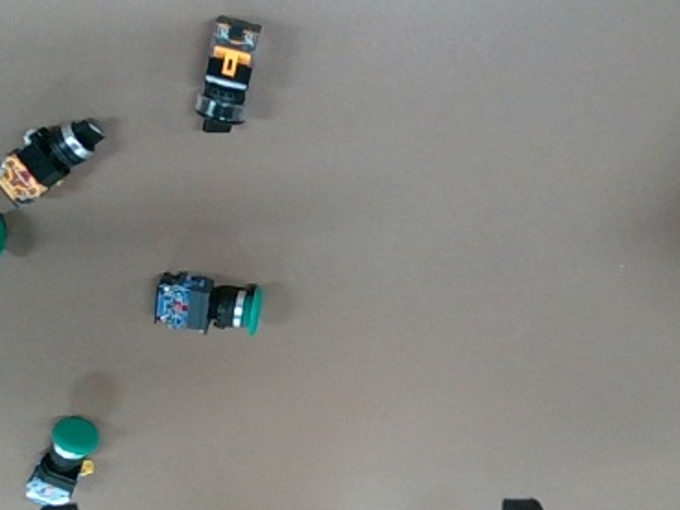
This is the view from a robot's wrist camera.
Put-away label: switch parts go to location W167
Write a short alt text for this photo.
Several black push-button style switches, some with green caps, lie scattered on a plain grey-brown surface.
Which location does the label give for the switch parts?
The label gives location W167.
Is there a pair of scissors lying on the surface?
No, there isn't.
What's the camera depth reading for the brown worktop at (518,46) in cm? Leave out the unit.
50.2
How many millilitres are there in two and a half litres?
2,500 millilitres
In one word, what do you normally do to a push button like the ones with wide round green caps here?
Press
